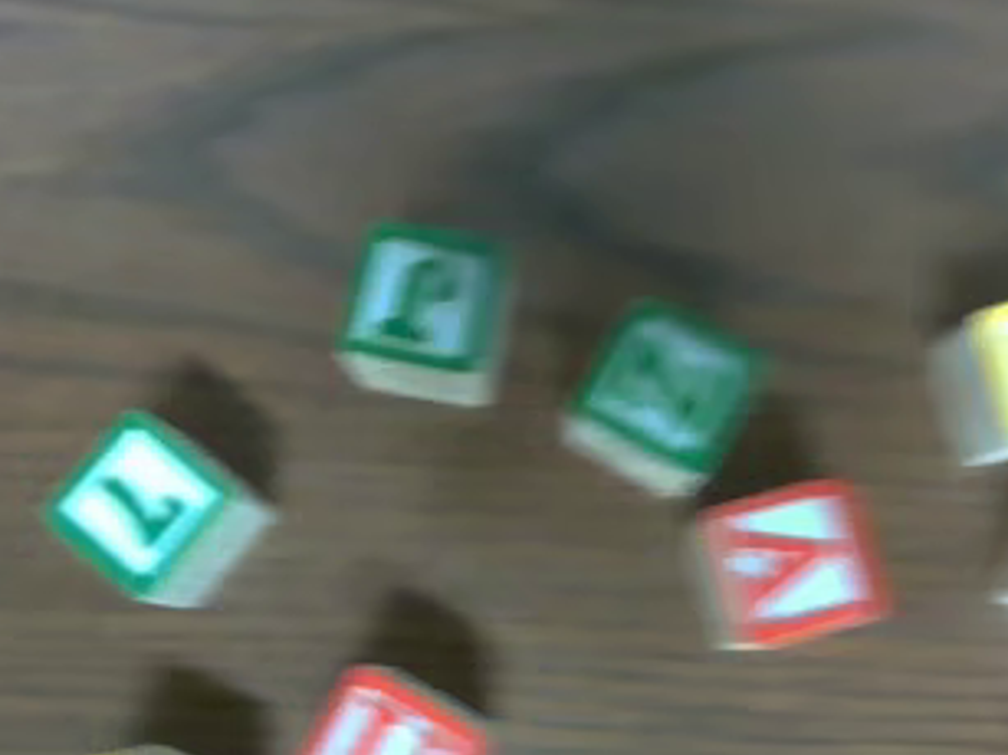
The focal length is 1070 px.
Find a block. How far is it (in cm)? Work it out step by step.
Position in the image: (658, 408)
Edges: (598, 361), (732, 438)
Span in the image = sqrt((732 - 598)^2 + (438 - 361)^2) = 155 px
True span ≈ 3.2 cm
Depth = focal length * true span / span in the image = 1070 * 3.2 / 155 = 22.1 cm
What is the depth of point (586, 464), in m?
0.25
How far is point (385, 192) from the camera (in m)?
0.26
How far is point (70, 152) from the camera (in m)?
0.26
